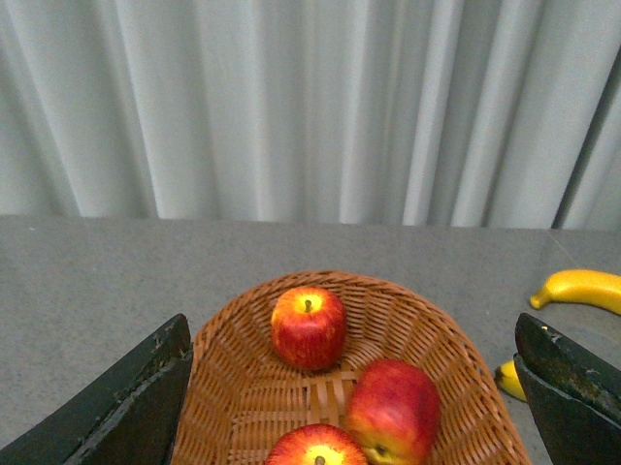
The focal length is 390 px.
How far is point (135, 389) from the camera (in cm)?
7.1
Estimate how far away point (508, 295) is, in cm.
48.3
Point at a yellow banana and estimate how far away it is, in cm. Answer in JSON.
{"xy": [574, 286], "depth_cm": 45.8}
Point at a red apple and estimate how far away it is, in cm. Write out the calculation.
Pixel: (320, 443)
Edges: (276, 444), (356, 444)
Span in pixels = 356 - 276 = 80 px
Physical span ≈ 5.1 cm
Distance from the camera = focal length * physical span / span in pixels = 390 * 5.1 / 80 = 24.9 cm
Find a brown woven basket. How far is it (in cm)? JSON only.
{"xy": [246, 397], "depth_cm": 34.0}
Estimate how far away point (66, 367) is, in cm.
38.1
